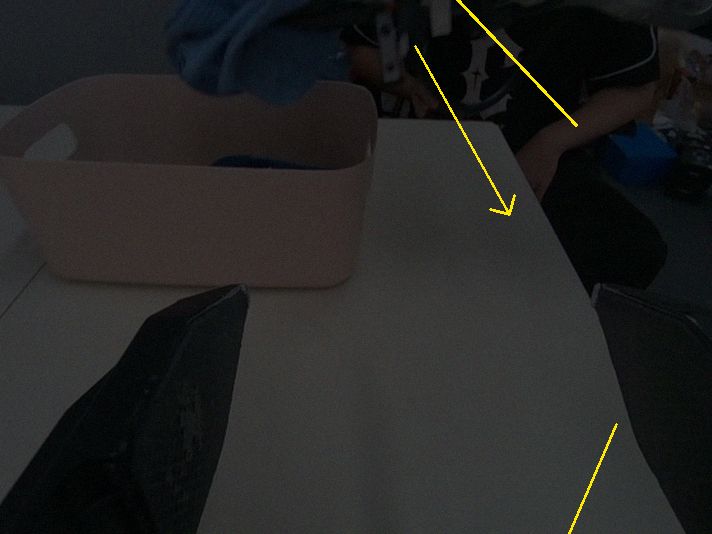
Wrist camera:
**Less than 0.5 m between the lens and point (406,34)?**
Yep

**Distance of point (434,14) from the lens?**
Somewhere near 0.236 m.

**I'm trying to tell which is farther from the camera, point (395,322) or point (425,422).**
That would be point (395,322).

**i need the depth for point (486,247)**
The depth is 0.396 m.

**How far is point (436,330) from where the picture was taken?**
Depth: 0.320 m.

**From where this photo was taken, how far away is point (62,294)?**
Somewhere near 0.344 m.

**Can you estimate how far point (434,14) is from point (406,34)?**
0.016 m or so.

